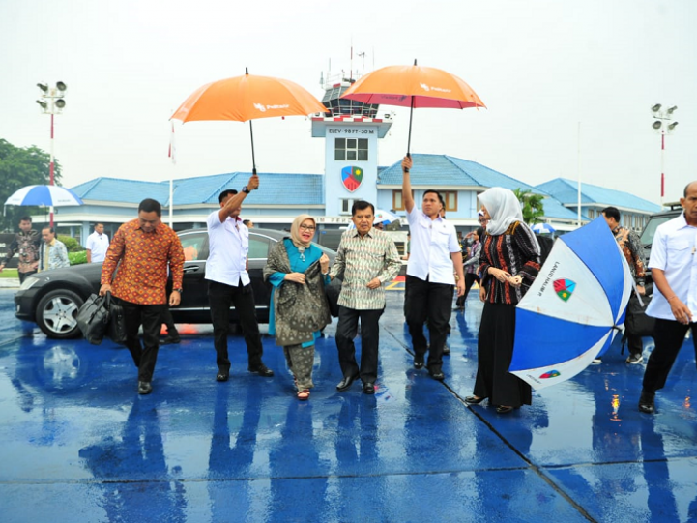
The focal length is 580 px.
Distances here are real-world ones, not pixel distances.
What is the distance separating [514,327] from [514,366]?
46cm

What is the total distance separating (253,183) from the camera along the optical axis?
528 centimetres

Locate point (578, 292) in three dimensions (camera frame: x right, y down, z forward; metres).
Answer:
(1.68, 0.23, 4.22)

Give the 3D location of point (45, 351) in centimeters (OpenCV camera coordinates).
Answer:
(-376, 112, 732)

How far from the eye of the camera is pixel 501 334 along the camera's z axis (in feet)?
15.2

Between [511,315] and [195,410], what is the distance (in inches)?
106

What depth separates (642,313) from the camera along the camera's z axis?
621 centimetres

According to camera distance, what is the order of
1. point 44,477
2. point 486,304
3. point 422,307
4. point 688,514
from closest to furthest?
1. point 688,514
2. point 44,477
3. point 486,304
4. point 422,307

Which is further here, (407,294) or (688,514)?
(407,294)

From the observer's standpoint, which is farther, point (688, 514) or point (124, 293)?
point (124, 293)

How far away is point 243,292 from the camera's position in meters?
5.85

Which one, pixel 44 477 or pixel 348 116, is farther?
pixel 348 116

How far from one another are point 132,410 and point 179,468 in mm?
1451

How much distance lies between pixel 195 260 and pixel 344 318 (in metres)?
3.42

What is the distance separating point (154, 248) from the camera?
5.25 metres

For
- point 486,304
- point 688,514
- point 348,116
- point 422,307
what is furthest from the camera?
point 348,116

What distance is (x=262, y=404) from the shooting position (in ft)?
16.3

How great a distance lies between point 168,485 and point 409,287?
11.2ft

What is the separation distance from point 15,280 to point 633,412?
19.4 m

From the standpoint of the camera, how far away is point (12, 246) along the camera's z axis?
468 inches

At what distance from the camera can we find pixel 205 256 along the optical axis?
8.05m

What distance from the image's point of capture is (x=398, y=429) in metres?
4.28

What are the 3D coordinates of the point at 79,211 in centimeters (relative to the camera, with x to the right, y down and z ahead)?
(-1746, -327, 3822)
